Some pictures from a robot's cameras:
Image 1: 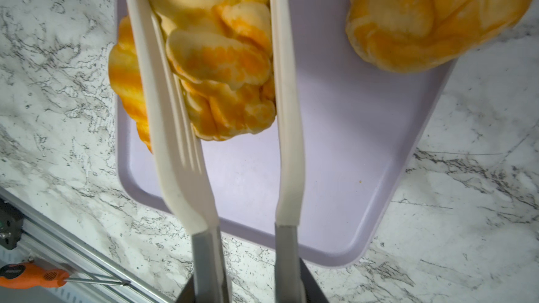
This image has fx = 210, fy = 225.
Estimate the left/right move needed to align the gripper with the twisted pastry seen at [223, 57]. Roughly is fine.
0.01 m left

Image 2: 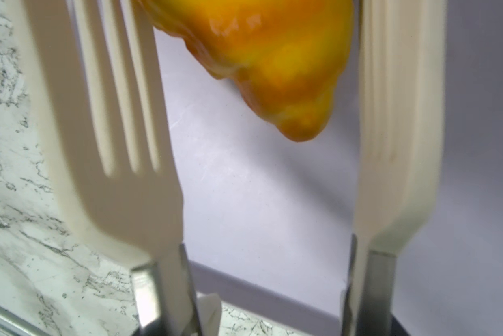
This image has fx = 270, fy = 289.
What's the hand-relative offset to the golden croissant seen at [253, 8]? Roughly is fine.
0.00 m left / 0.09 m up / 0.02 m forward

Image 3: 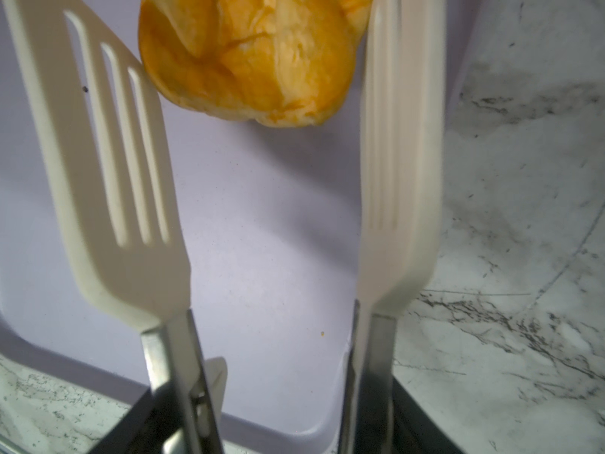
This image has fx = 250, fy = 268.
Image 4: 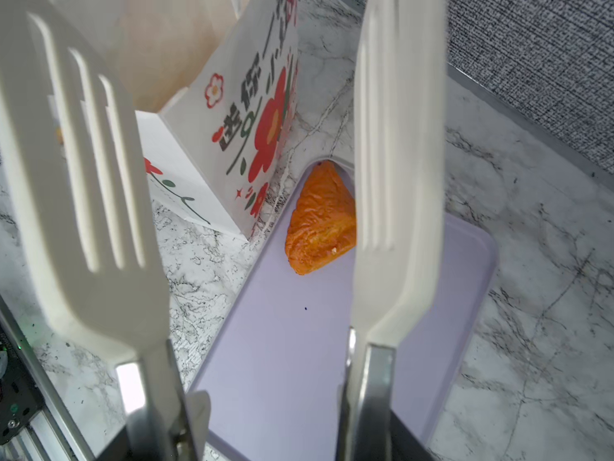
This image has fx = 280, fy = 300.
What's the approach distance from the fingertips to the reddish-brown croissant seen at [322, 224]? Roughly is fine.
0.25 m

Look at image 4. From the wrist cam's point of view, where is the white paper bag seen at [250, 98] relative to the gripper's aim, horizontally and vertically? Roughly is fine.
0.01 m left / 0.08 m up

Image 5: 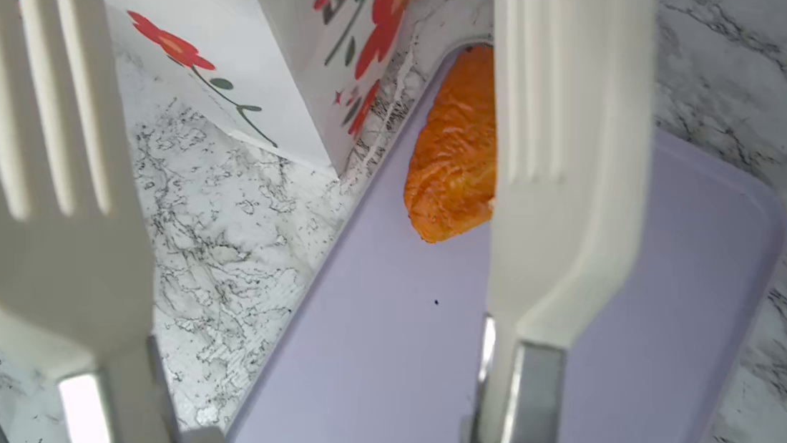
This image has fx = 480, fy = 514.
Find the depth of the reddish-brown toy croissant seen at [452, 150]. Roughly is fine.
0.34 m

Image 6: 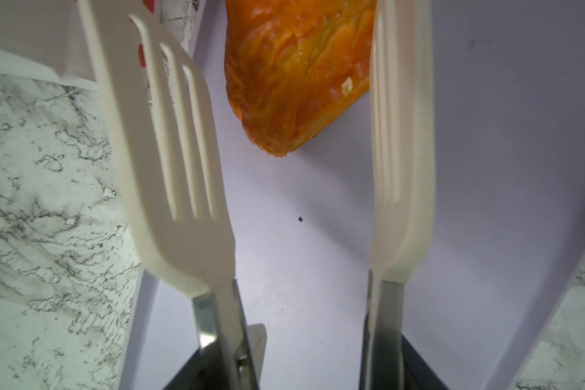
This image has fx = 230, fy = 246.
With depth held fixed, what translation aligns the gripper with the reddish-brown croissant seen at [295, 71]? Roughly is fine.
0.00 m left / 0.09 m up

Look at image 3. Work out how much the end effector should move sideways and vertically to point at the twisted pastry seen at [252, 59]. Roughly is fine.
0.01 m left / 0.09 m up

